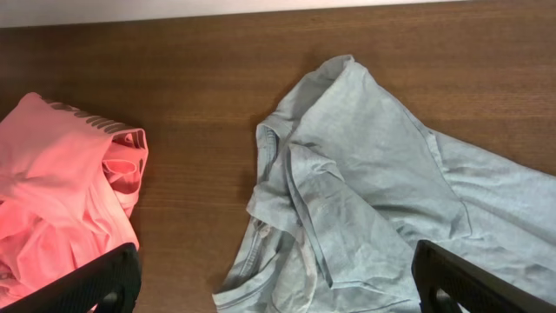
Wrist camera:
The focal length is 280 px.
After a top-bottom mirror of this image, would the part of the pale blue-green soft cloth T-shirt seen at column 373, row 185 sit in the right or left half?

right

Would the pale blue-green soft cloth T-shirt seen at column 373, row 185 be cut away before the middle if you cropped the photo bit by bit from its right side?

yes

